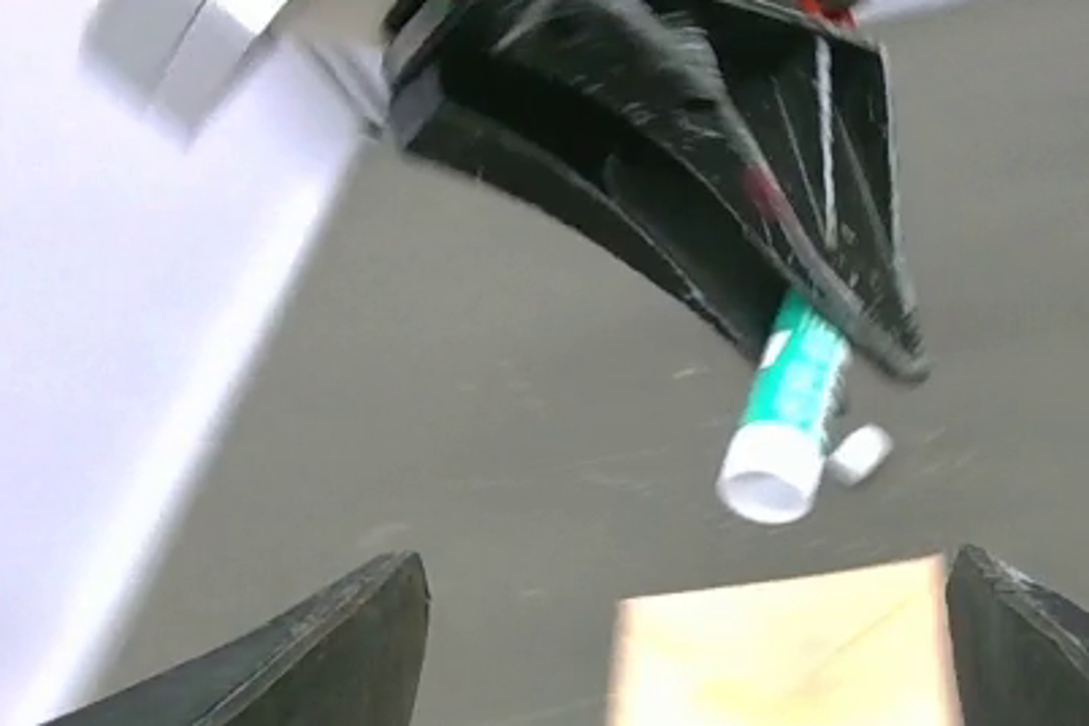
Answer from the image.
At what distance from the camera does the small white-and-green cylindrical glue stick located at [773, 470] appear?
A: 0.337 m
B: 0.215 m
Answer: B
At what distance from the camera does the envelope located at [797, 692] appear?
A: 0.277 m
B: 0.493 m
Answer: B
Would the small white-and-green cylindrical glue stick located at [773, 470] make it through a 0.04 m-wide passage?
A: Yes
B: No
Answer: A
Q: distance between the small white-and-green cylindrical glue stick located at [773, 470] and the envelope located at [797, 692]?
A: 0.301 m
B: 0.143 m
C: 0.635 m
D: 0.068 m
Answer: A
